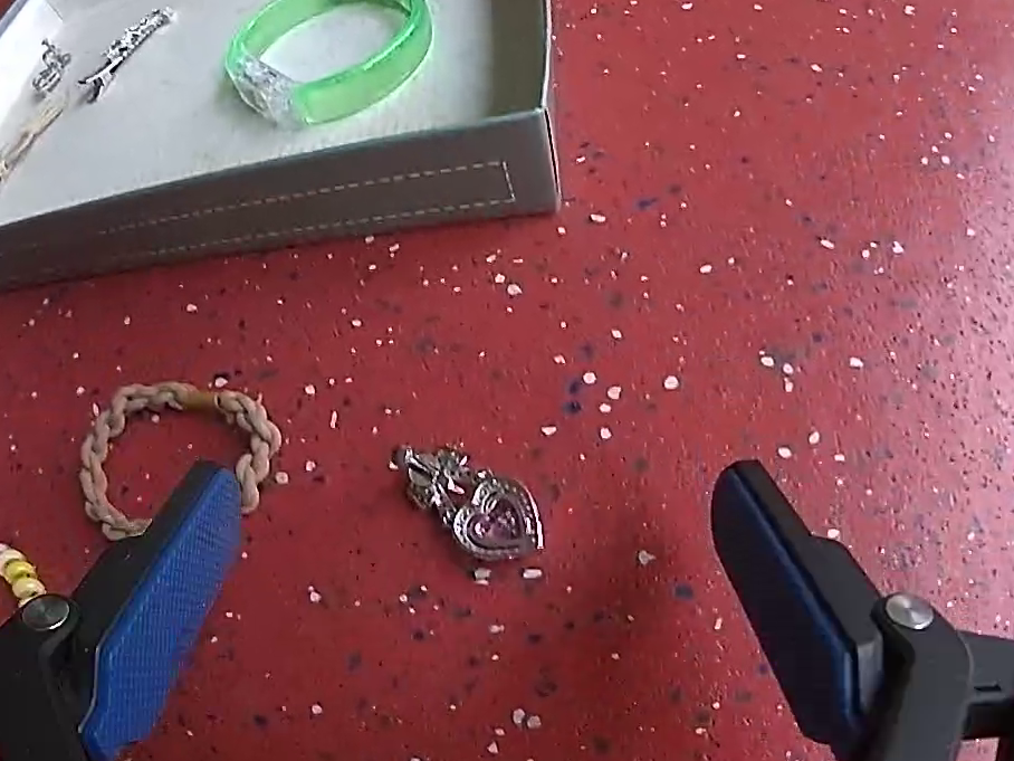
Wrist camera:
[INFO] pixel of the tray: (x=314, y=209)
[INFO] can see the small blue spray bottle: Nope
